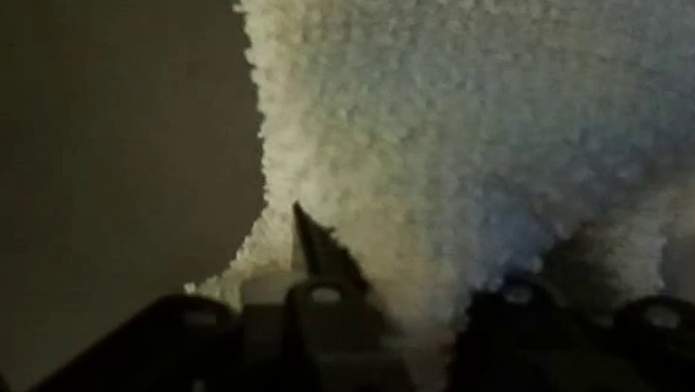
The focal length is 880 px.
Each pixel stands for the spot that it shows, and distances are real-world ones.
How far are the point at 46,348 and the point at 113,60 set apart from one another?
12.8cm

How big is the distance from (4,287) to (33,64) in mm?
98

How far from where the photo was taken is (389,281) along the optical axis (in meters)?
0.138

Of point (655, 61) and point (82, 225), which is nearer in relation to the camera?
point (655, 61)

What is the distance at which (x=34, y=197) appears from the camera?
29.1 cm

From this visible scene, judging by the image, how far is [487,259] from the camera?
139 mm

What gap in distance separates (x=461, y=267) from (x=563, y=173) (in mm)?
22

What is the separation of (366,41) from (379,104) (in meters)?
0.010

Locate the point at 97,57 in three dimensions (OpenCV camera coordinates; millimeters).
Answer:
(-75, -42, 255)

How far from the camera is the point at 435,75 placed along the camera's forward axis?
0.140 meters

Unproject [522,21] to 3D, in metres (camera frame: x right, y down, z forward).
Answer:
(0.026, -0.027, 0.139)

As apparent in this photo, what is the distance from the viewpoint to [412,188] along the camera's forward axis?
0.459ft

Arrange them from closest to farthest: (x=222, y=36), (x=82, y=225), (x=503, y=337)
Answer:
(x=503, y=337) < (x=222, y=36) < (x=82, y=225)

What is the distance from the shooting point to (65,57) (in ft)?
0.850

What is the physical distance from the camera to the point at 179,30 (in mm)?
240

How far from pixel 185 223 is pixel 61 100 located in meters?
0.055

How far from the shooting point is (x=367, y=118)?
0.464ft

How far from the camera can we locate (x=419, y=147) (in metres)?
0.140

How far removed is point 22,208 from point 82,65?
67 millimetres

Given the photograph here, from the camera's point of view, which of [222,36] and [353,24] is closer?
[353,24]

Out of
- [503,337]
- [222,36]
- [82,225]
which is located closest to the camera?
[503,337]

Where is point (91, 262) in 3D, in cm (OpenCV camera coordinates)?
(-8.7, 2.3, 29.5)

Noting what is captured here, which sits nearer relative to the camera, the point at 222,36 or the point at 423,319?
the point at 423,319
